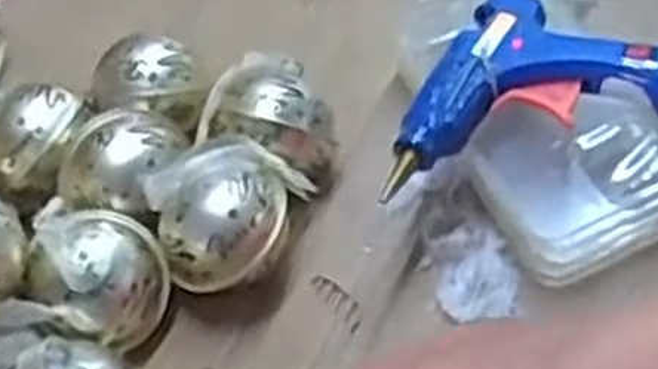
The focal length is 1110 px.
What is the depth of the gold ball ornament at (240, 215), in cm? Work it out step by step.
Edges: (158, 240), (316, 189)
Actual span ≈ 7.2 cm
Span in the image = √((316 − 158)² + (240 − 189)²) = 166 px
Distance = focal length × actual span / span in the image = 1110 × 7.2 / 166 = 48.1 cm
